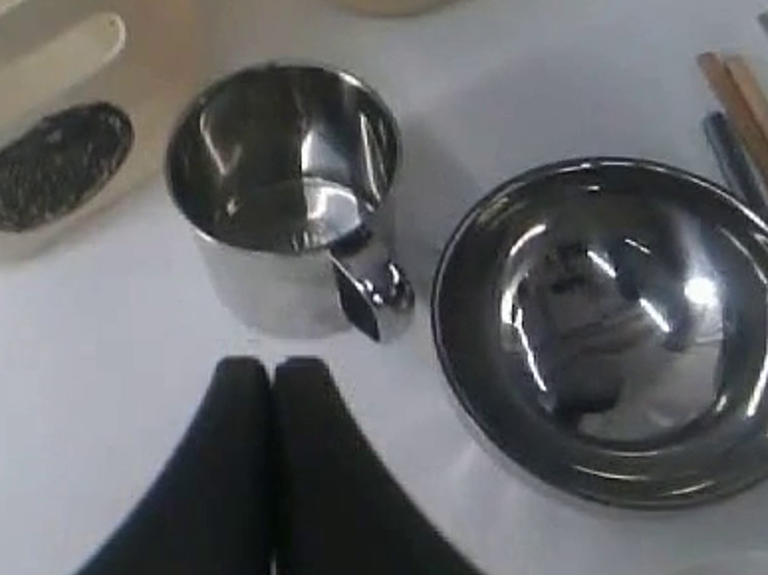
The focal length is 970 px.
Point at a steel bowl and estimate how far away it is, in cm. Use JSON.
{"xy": [628, 326], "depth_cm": 32.4}
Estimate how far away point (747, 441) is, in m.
0.290
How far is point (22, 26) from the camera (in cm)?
31.4
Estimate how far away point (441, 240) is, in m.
0.402
